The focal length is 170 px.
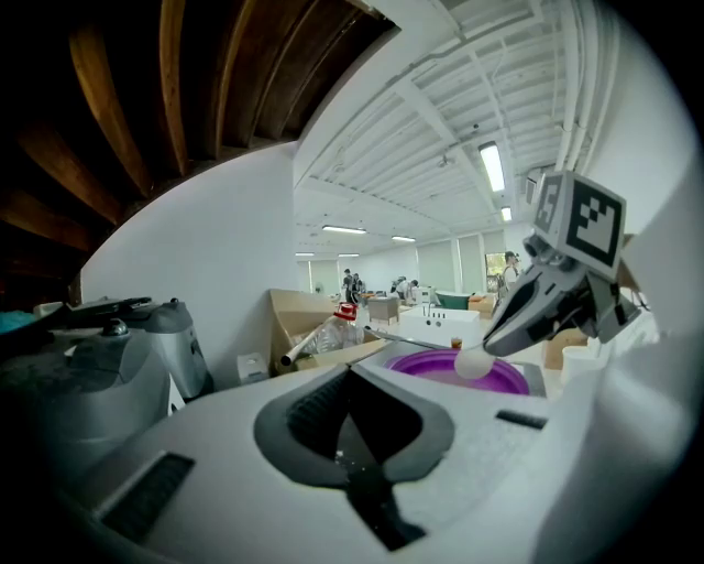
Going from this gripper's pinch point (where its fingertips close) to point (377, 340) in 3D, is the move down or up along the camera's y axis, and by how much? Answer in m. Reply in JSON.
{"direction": "down", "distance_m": 0.270}

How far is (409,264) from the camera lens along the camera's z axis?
17.816 feet

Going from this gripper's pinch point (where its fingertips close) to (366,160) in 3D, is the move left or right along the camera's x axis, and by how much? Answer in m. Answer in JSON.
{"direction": "right", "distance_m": 0.217}

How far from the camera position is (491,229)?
4093 mm

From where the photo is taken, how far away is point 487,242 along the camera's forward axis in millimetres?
4234

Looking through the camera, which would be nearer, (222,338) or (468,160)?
(222,338)

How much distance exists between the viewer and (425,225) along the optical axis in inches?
169.87

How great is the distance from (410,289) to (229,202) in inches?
196.37

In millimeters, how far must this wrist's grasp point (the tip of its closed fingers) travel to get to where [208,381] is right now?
1047

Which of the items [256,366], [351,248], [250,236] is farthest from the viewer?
[351,248]

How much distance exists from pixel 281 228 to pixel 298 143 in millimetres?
828

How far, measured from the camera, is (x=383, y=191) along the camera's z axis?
2612 mm

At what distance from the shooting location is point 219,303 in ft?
3.216

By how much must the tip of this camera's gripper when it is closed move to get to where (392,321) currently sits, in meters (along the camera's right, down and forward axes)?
(1.184, 1.030, 4.310)

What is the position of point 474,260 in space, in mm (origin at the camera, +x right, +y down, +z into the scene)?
(4004, -681, 4526)

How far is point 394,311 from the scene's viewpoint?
4.478 m

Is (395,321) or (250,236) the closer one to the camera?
(250,236)

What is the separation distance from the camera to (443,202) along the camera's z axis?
9.853 feet

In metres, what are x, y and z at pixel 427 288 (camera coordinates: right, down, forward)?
(2.676, 0.212, 5.341)

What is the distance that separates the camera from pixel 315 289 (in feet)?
18.417

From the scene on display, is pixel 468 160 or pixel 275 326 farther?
pixel 468 160

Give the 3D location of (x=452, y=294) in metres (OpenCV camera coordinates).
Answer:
(3.233, 0.400, 4.671)

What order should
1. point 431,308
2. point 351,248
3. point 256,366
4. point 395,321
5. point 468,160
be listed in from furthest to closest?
point 351,248 > point 395,321 > point 431,308 > point 468,160 > point 256,366

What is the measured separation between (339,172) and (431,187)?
5.370ft

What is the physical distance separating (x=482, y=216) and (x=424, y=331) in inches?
134.87

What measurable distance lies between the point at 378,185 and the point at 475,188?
5.881 ft

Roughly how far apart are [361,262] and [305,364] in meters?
5.258
